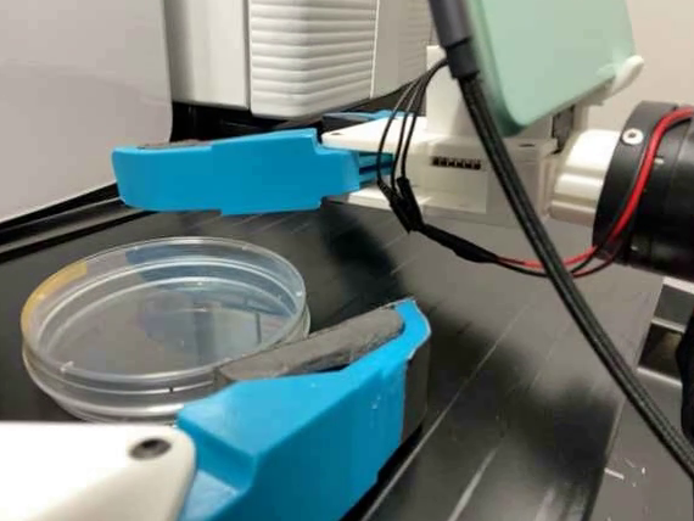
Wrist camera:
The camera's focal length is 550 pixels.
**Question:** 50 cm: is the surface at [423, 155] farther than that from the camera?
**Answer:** No

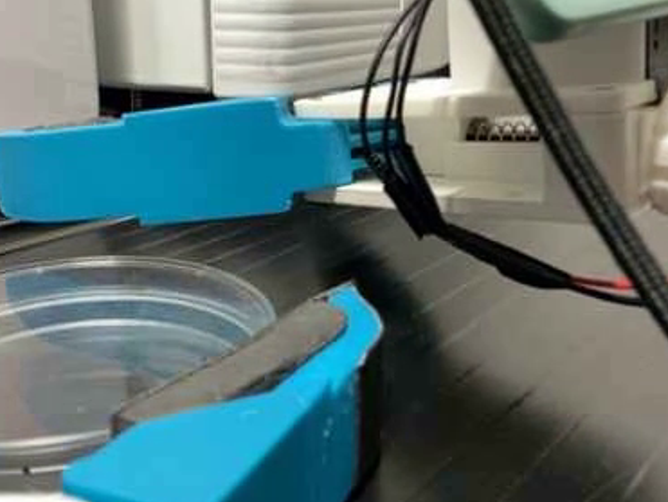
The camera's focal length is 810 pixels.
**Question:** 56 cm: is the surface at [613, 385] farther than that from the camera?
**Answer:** No

